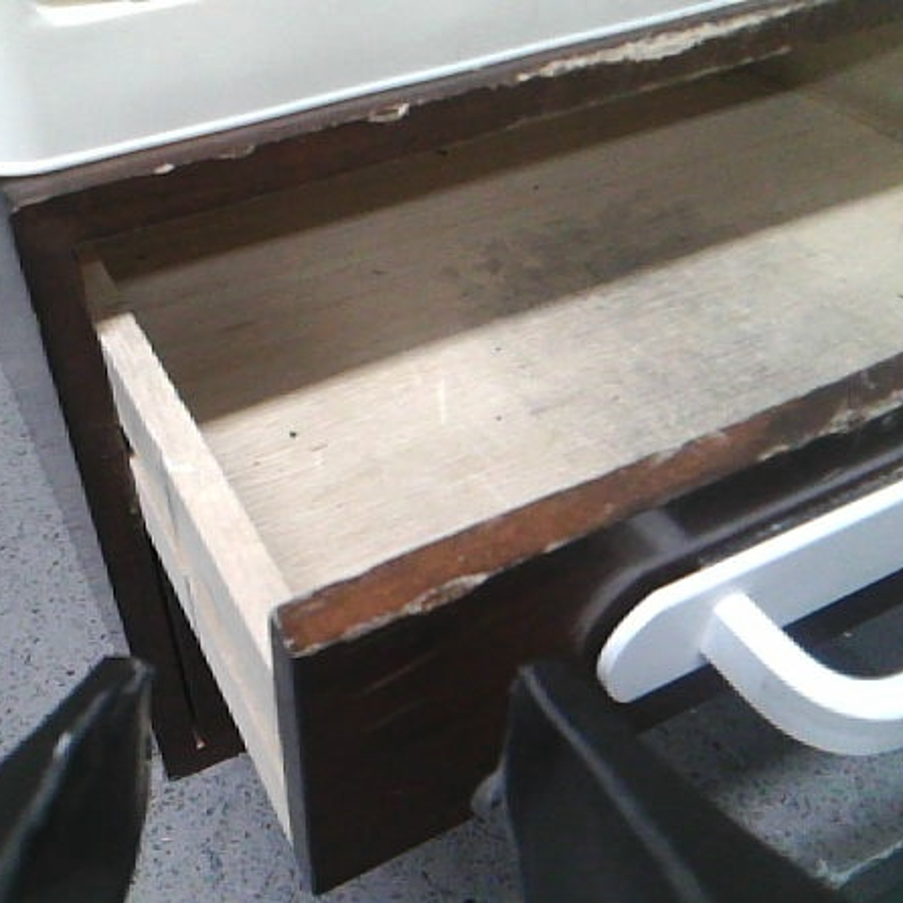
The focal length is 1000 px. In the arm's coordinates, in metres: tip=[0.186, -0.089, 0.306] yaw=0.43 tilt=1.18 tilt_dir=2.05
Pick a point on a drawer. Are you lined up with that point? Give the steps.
Drawer: at (405, 375)
Spot straight below the gripper: below the image
Error right in the image ≈ 0.016 m
Error up in the image ≈ 0.167 m
Image right, in the arm's axes = (cos(yaw), sin(yaw)) = (cos(0.43), sin(0.43)) = (0.909, 0.417)
Image up, in the arm's axes = (-sin(yaw), cos(yaw)) = (-0.417, 0.909)
Move = error right × image right + error up × image up = 0.016 × (0.909, 0.417) + 0.167 × (-0.417, 0.909) = (-0.055, 0.158) m
Goal = tip + move = (0.186, -0.089) + (-0.055, 0.158) = (0.131, 0.069) m
Length of the move = √((-0.055)² + 0.158²) = 0.167 m
Lined up (within 0.02 m)? 0.167 ≥ 0.02, so no
